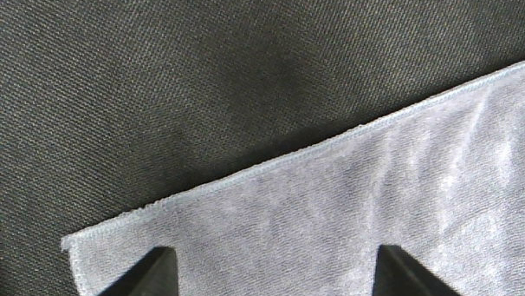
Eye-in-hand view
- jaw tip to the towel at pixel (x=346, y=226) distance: 111 millimetres.
